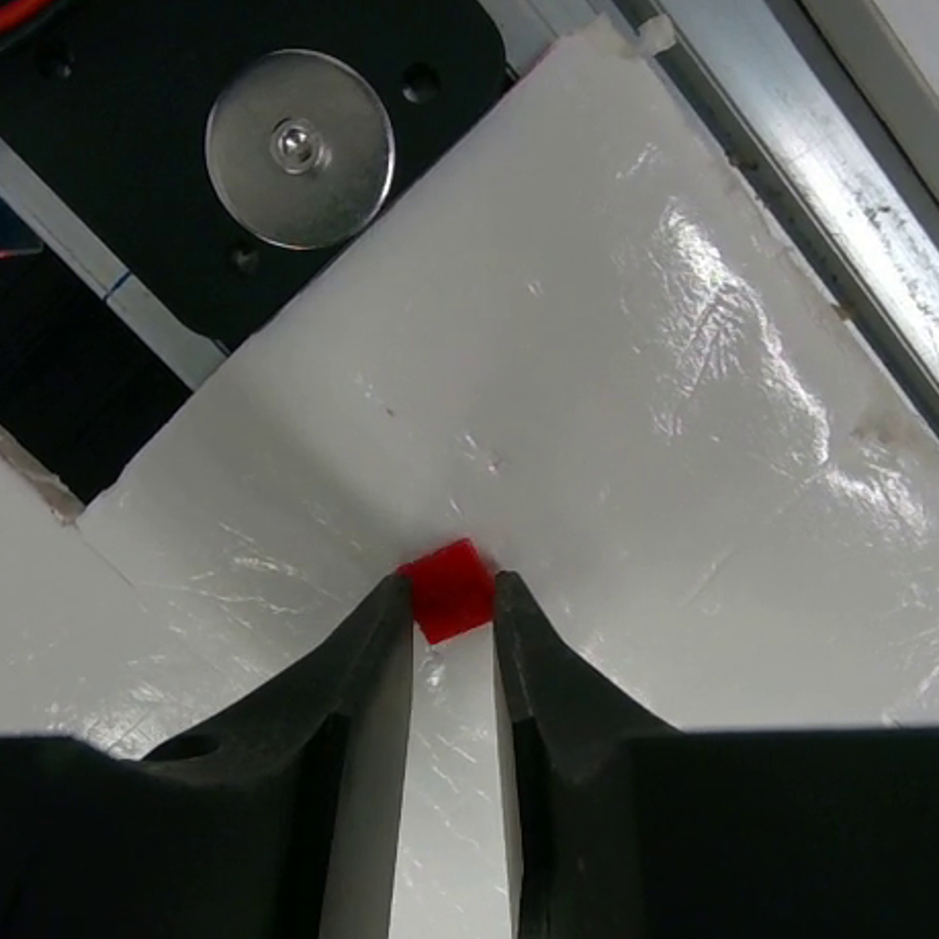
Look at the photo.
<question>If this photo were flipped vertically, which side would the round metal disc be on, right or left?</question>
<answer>left</answer>
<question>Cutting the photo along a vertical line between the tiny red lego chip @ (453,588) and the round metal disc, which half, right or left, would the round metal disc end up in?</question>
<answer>left</answer>
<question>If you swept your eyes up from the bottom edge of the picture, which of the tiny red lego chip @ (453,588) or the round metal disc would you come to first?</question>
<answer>the tiny red lego chip</answer>
